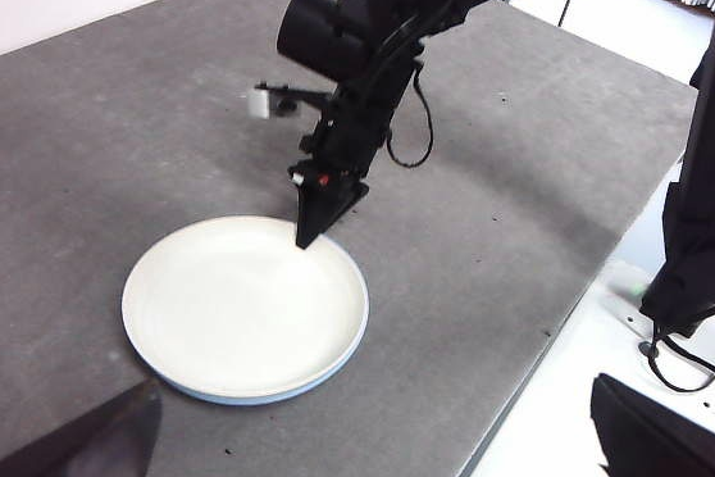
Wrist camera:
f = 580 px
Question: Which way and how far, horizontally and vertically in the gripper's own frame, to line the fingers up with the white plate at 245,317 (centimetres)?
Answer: left: 12.4; down: 17.2

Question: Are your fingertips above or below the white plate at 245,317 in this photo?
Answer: below

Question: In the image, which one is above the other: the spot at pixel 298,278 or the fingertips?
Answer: the spot at pixel 298,278

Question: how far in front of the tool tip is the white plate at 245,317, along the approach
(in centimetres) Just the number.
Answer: 37.7

